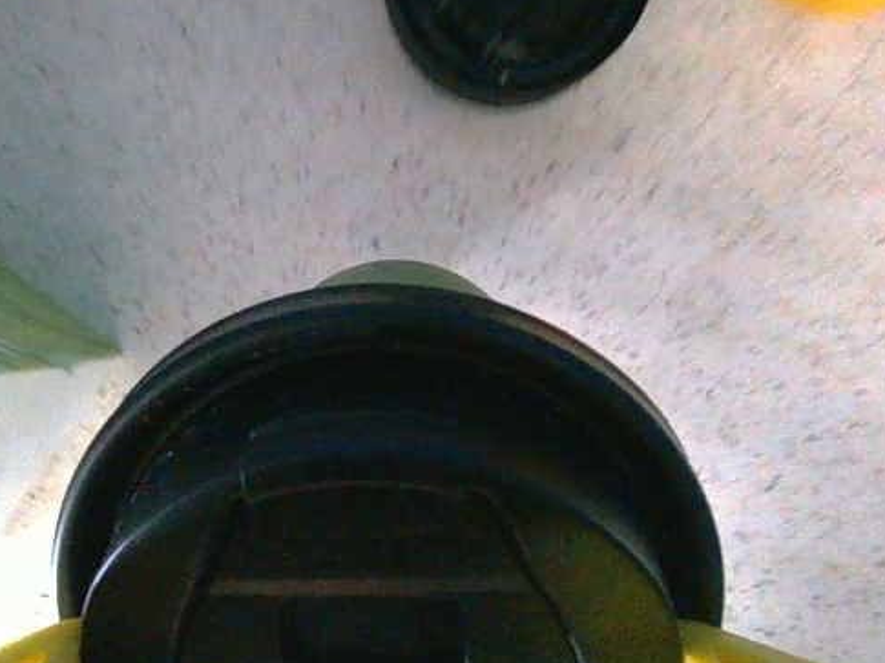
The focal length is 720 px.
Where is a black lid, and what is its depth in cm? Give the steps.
Location: (506, 28)
Endpoints: (395, 29), (632, 29)
Size in pixels = 632 - 395 = 237 px
True size ~ 8.1 cm
Distance = focal length * true size / size in pixels = 720 * 8.1 / 237 = 24.6 cm
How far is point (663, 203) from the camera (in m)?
0.280
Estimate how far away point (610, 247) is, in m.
0.284
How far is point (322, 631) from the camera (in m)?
0.079
